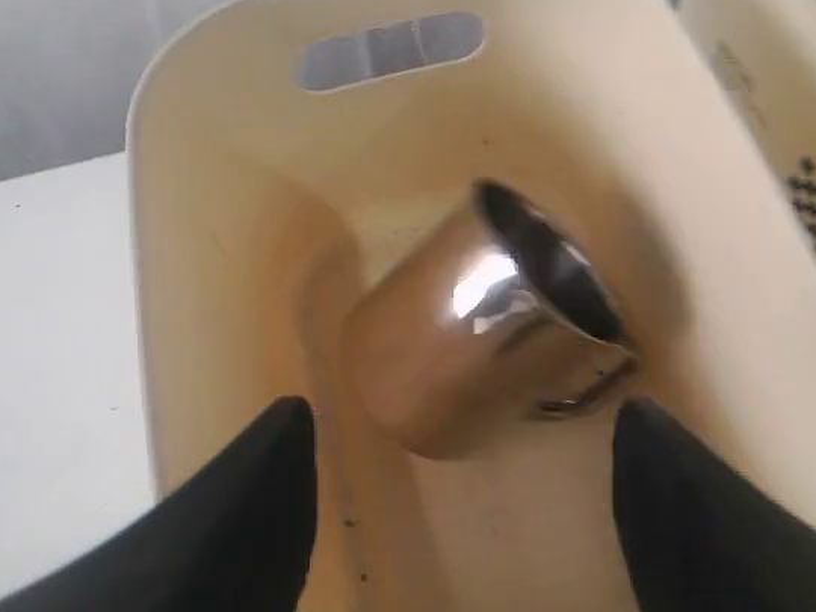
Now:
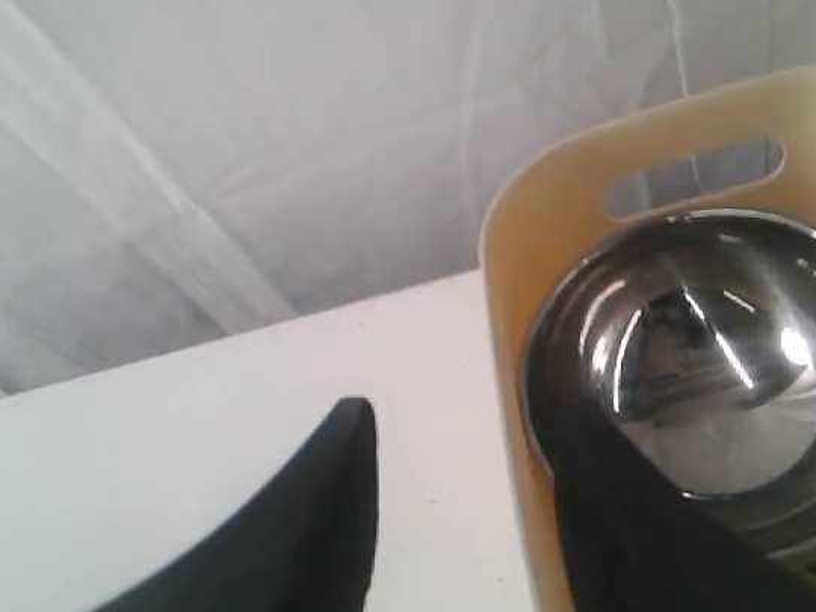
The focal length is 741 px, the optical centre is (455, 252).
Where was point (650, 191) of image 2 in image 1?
[371, 55]
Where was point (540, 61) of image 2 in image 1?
out of view
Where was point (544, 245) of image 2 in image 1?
[226, 122]
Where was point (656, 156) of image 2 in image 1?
[355, 24]
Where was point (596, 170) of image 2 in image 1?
[285, 35]
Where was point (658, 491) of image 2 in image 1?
on the gripper
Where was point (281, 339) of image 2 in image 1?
out of view
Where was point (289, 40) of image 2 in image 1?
out of view
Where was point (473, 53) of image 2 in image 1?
out of view
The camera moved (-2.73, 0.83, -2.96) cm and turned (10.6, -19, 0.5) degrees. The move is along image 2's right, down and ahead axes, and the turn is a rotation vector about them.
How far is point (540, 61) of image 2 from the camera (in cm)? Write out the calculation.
Same point in image 1: out of view, so can't triangulate
Depth ≈ 43.2 cm
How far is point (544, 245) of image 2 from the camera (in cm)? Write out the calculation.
Same point in image 1: (226, 122)
Lens distortion: small
Corrected for the turn = (226, 122) rotated by (-10.6, 19, -0.5) degrees = (480, 265)
Disparity in x = 480 − 544 = -64 px
Pixels from centre = 480 − 455 = 25 px
Depth = (focal length × move right − pixels from centre × move ahead) ÷ disparity = (741 × (-2.73) − 25 × (-2.96)) ÷ (-64) = (-2022.93 − (-74)) ÷ (-64) = -1948.93 ÷ (-64) = 30.5 cm
